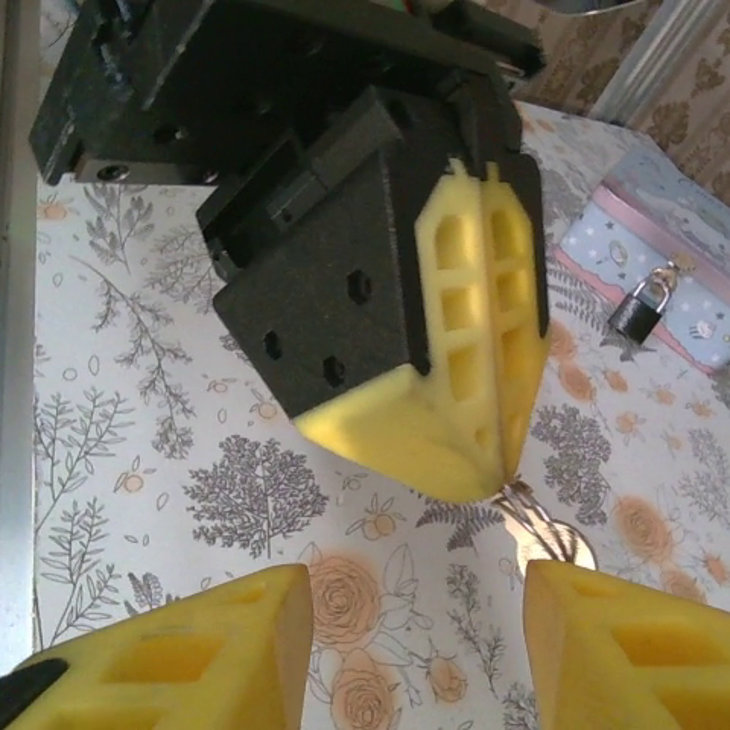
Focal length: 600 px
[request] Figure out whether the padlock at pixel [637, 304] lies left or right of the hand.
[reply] right
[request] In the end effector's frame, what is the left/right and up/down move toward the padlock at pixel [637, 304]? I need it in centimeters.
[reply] right by 17.8 cm and down by 8.2 cm
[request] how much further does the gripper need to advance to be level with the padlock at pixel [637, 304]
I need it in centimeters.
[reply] about 36.8 cm
